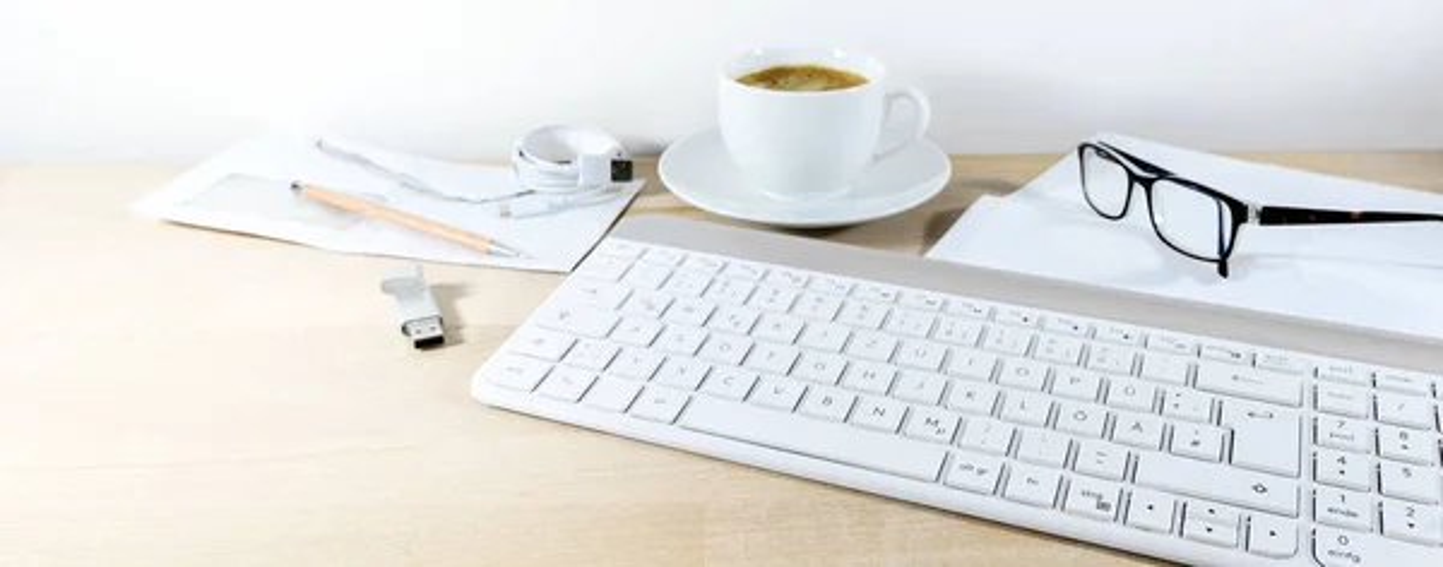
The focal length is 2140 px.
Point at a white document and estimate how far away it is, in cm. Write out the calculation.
Position in the image: (301, 222)
Opposite edges: (143, 198), (609, 227)
Span in pixels = √((609 − 143)² + (227 − 198)²) = 467 px
Actual span ≈ 22.6 cm
Distance = focal length × actual span ÷ span in pixels = 2140 × 22.6 ÷ 467 = 103.6 cm
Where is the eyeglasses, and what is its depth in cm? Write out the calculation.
Position in the image: (1194, 205)
Opposite edges: (1083, 186), (1439, 219)
Span in pixels = √((1439 − 1083)² + (219 − 186)²) = 358 px
Actual span ≈ 16.9 cm
Distance = focal length × actual span ÷ span in pixels = 2140 × 16.9 ÷ 358 = 101.0 cm
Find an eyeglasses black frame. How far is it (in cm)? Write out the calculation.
Position in the image: (1222, 200)
Opposite edges: (1083, 181), (1439, 219)
Span in pixels = √((1439 − 1083)² + (219 − 181)²) = 358 px
Actual span ≈ 16.6 cm
Distance = focal length × actual span ÷ span in pixels = 2140 × 16.6 ÷ 358 = 99.2 cm
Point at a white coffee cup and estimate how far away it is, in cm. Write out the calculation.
Position in the image: (809, 123)
Opposite edges: (722, 128), (929, 118)
Span in pixels = √((929 − 722)² + (128 − 118)²) = 207 px
Actual span ≈ 9.7 cm
Distance = focal length × actual span ÷ span in pixels = 2140 × 9.7 ÷ 207 = 100.3 cm
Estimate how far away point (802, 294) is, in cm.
92.0
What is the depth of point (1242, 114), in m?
1.112
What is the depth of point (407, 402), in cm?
86.1
